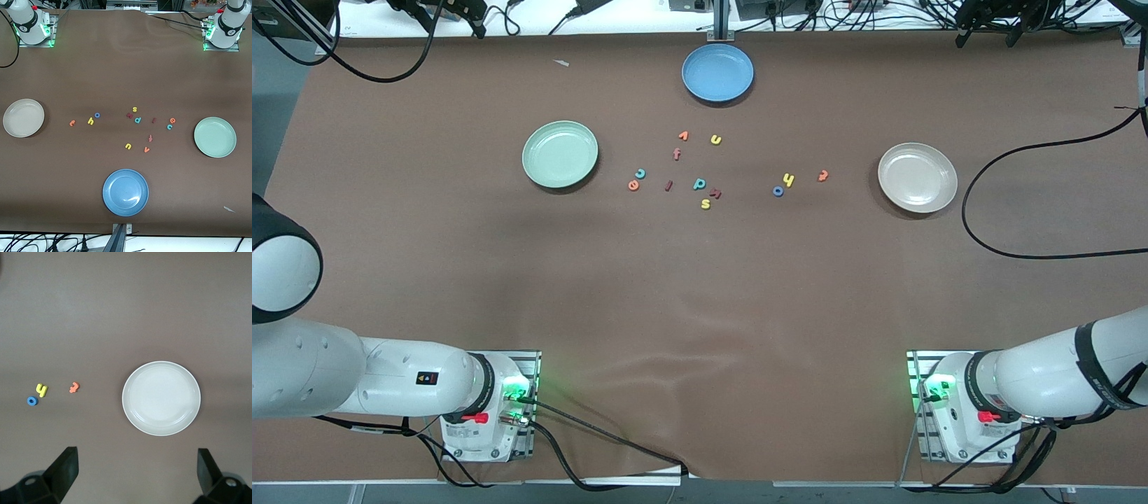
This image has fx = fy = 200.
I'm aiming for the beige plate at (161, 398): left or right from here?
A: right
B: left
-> A
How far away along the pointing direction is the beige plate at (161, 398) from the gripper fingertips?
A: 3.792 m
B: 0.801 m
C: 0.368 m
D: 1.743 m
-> C
